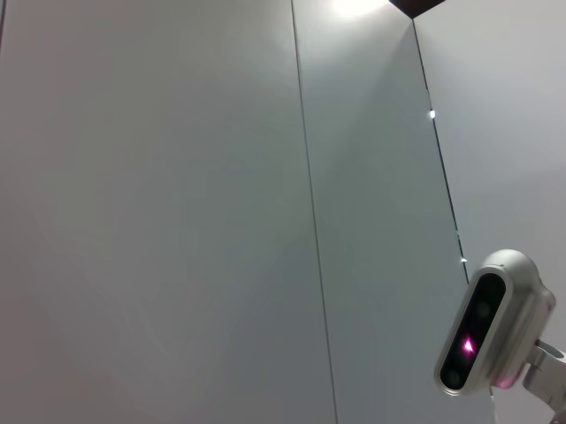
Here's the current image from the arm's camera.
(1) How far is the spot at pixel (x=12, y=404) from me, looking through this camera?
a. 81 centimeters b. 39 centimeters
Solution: b
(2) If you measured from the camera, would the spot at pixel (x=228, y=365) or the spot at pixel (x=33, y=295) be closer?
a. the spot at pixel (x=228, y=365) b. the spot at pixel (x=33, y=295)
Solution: b
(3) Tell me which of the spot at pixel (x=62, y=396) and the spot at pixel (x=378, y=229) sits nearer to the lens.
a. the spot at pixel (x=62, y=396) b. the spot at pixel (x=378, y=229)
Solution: a
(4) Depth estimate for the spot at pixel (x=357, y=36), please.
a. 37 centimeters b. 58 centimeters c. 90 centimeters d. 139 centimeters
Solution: c
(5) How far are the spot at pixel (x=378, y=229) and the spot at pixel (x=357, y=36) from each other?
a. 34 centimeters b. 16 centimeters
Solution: a
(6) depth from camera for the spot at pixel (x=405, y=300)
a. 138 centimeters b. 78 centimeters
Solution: b
